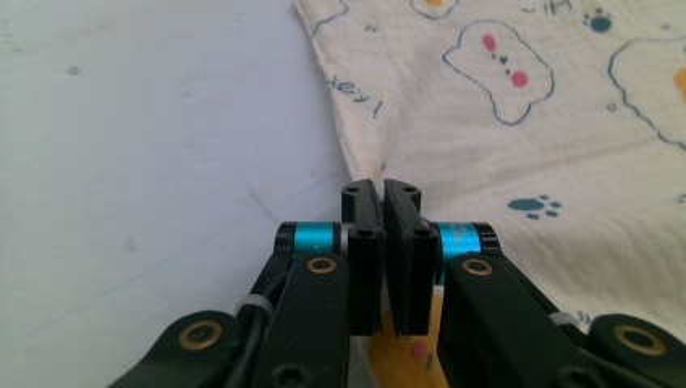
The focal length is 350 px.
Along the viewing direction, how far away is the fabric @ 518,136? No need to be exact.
It's roughly 13 cm from the lens.
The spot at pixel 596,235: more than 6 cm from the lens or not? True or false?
True
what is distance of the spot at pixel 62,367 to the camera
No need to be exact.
That's 10 cm.
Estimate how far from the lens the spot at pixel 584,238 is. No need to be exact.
Looks like 10 cm.
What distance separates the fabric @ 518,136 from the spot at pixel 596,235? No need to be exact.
It comes to 5 cm.
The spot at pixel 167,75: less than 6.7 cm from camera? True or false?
False
